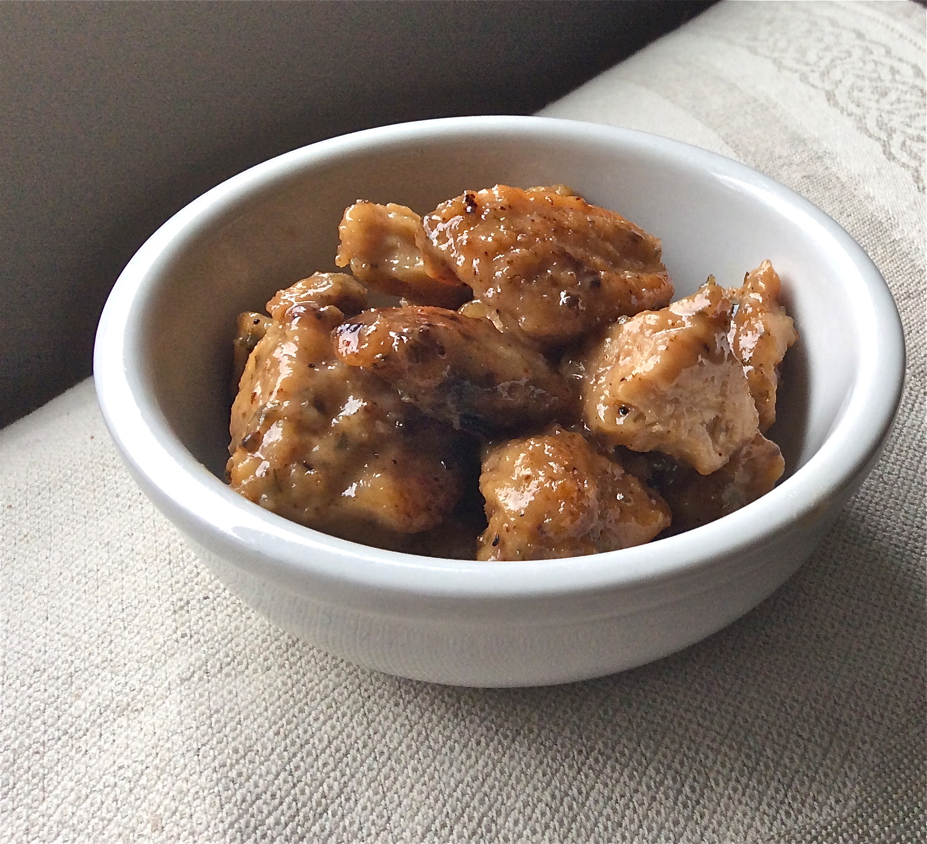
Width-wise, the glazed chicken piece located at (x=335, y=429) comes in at 1.1 inches.
